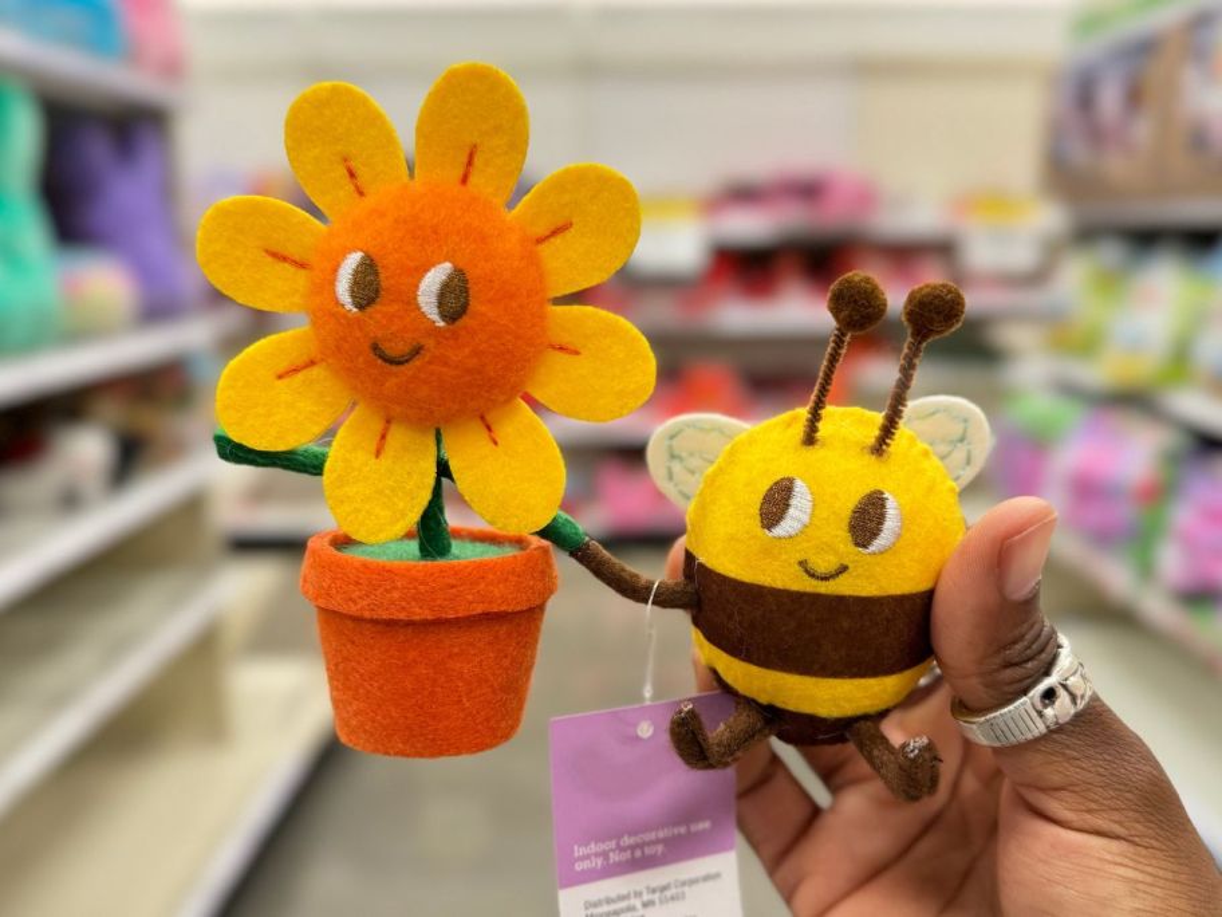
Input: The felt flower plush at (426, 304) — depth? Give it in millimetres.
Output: Somewhere near 256 millimetres.
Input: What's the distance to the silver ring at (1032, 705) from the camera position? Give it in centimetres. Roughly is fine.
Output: 29 centimetres, roughly.
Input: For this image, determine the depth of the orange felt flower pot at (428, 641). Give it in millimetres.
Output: I'd say 272 millimetres.
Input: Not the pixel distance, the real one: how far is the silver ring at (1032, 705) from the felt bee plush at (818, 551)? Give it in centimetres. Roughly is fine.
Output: approx 5 centimetres
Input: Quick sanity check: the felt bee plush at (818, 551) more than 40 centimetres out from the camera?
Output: no
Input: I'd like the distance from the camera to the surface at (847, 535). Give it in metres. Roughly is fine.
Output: 0.27 metres from the camera.
